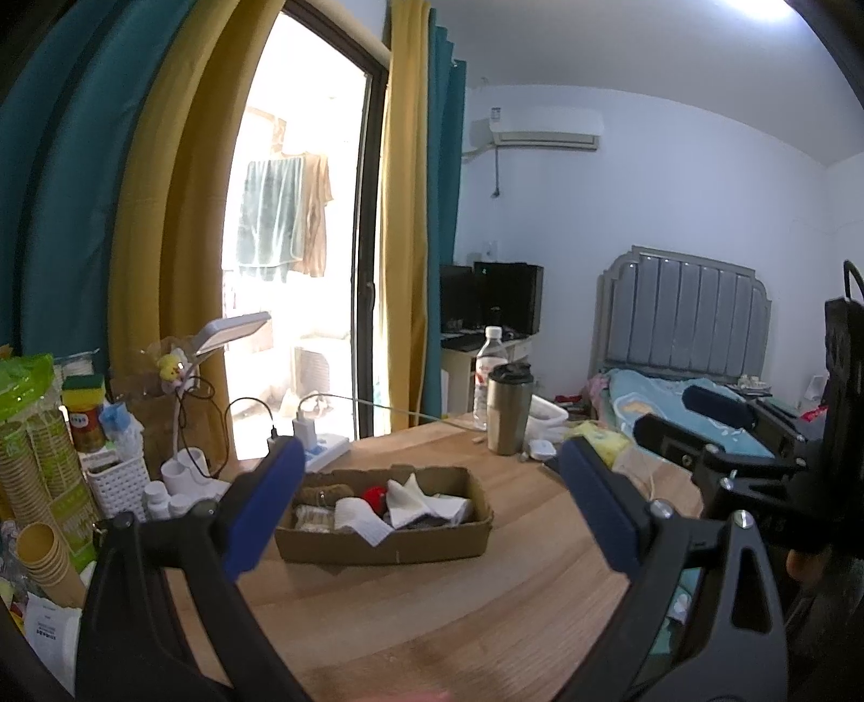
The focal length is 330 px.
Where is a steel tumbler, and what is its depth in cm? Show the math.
Position in the image: (507, 410)
Opposite edges: (508, 456), (511, 362)
Apparent span = √((511 - 508)² + (456 - 362)²) = 94 px
Actual span ≈ 18.3 cm
Distance = focal length · actual span / apparent span = 330 · 18.3 / 94 = 64.2 cm
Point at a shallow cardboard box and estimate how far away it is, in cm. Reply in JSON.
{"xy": [390, 545], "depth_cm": 32.5}
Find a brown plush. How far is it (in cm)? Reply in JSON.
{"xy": [324, 492], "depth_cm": 39.9}
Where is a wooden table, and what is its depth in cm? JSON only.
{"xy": [432, 610], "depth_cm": 27.6}
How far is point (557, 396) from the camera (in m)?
2.33
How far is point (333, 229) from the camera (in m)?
1.78
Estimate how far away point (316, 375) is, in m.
2.12
